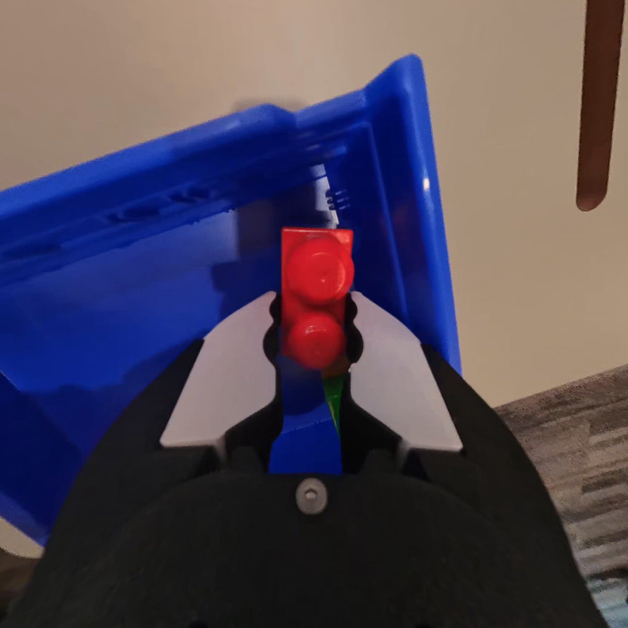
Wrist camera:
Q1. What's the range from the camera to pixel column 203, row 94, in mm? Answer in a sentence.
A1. Pixel column 203, row 94 is at a depth of 138 mm.

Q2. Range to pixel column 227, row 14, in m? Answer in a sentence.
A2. Pixel column 227, row 14 lies at roughly 0.127 m from the camera.

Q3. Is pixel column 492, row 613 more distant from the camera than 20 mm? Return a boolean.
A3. True

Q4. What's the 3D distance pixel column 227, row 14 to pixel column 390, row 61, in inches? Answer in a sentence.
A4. As the crow flies, pixel column 227, row 14 to pixel column 390, row 61 is 3.3 in.

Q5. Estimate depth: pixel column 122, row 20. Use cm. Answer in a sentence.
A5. Pixel column 122, row 20 has a depth from the camera of 12.5 cm.

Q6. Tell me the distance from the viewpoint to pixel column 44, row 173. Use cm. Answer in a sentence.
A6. From the viewpoint of this photo, pixel column 44, row 173 is 14.6 cm away.

